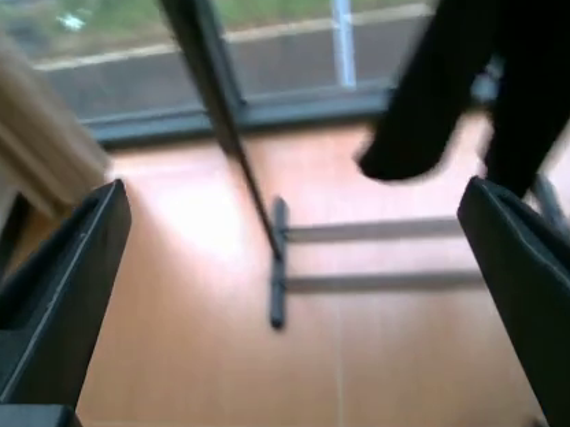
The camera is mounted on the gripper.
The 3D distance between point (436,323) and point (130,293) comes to 2.9ft.
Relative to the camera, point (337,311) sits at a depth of 3.9ft.
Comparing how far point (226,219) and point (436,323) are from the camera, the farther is point (226,219).
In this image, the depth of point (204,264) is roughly 4.4ft.
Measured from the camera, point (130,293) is 4.4ft away.
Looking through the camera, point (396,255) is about 4.1ft away.
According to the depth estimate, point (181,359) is 3.9ft from the camera.
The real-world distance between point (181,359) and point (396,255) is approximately 2.1ft.
